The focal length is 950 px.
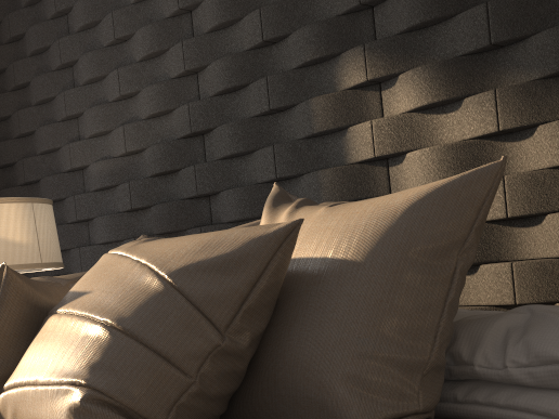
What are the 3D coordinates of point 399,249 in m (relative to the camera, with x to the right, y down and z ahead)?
(0.21, 0.07, 1.64)

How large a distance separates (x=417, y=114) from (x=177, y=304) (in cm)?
102

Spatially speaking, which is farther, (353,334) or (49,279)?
(49,279)

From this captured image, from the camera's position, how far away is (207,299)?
63.5 inches

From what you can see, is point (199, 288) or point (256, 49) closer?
point (199, 288)

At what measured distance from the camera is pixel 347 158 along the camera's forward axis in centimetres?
259

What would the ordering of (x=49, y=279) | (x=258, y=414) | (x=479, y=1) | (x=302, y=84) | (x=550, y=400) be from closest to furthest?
1. (x=550, y=400)
2. (x=258, y=414)
3. (x=49, y=279)
4. (x=479, y=1)
5. (x=302, y=84)

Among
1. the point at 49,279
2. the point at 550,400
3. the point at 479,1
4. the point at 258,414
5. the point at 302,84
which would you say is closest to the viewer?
the point at 550,400

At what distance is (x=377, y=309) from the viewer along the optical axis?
1.61 m

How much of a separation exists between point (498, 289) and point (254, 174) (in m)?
0.97

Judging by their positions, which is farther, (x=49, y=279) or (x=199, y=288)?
(x=49, y=279)

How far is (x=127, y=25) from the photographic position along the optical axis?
338 centimetres

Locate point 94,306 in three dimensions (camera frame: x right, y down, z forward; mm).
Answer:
(-319, 170, 1664)

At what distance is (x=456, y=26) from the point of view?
229 cm

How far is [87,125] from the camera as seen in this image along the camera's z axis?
11.9 feet

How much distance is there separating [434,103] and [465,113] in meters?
0.08

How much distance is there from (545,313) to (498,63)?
30.0 inches

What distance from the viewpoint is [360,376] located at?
1.56 meters

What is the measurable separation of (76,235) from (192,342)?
2266mm

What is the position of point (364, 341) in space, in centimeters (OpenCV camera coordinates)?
(14, 22, 158)

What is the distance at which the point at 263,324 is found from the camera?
1677 mm

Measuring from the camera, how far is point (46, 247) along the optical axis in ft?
10.2

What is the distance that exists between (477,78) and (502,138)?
156mm
